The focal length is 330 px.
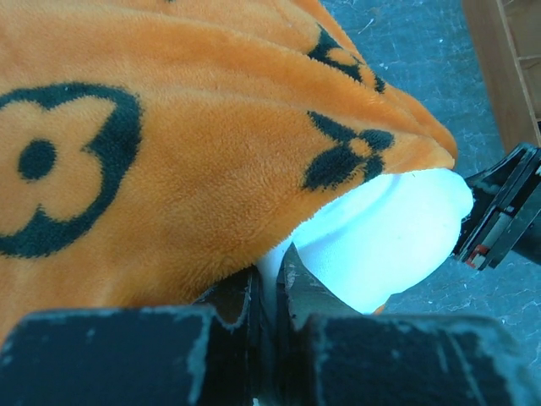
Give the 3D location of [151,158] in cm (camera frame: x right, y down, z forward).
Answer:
(-4.8, -1.7, 12.8)

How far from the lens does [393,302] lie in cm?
39.3

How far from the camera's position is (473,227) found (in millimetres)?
255

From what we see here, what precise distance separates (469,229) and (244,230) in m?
0.216

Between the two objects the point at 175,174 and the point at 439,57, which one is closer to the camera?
the point at 175,174

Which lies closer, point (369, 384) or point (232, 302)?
point (369, 384)

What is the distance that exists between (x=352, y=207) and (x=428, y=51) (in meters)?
0.391

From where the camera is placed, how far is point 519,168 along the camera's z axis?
0.231 m

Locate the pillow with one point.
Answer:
(385, 241)

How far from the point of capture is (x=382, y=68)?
422mm

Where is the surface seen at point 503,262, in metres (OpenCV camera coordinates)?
(0.313, 0.083, 0.448)

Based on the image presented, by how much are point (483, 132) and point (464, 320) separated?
519 millimetres

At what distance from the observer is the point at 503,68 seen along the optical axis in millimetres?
440

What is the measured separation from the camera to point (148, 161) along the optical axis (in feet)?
0.420

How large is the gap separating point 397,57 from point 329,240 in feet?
1.202

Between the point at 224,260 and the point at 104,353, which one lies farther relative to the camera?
the point at 224,260

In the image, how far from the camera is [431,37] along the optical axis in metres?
0.451

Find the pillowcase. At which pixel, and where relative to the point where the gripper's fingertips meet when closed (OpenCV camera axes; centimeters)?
(186, 152), offset (-3.2, -3.9, -2.1)

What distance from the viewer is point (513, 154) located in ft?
0.767
